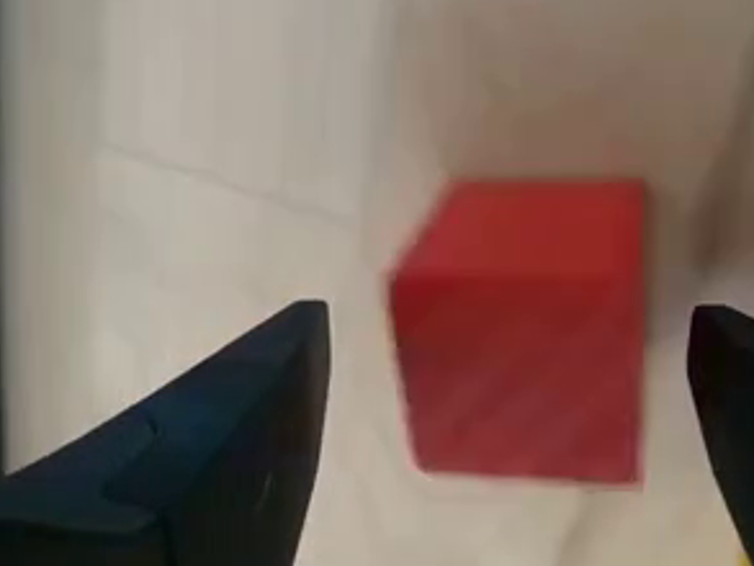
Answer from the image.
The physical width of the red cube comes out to 28 mm.
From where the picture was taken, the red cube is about 92 mm away.
